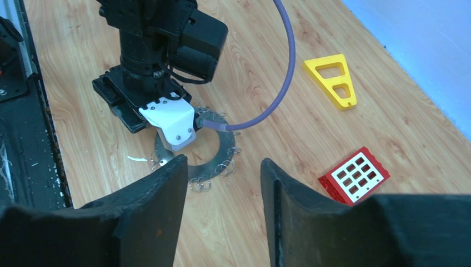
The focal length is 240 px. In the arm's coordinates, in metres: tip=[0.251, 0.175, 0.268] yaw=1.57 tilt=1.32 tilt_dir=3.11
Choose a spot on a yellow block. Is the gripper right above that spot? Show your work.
Yellow block: at (340, 82)
Where the gripper would land: (211, 212)
Offset right in the image: about 0.254 m
Offset up in the image: about 0.253 m
Image right, in the arm's axes = (cos(yaw), sin(yaw)) = (cos(1.57), sin(1.57)) = (0.001, 1.000)
Image up, in the arm's axes = (-sin(yaw), cos(yaw)) = (-1.000, 0.001)
Move = offset right * image right + offset up * image up = 0.254 * (0.001, 1.000) + 0.253 * (-1.000, 0.001) = (-0.253, 0.254) m
Target = tip + move = (0.251, 0.175) + (-0.253, 0.254) = (-0.002, 0.429) m
Distance to move = sqrt((-0.253)^2 + 0.254^2) = 0.359 m
Lined up (within 0.02 m)? 0.359 >= 0.02, so no
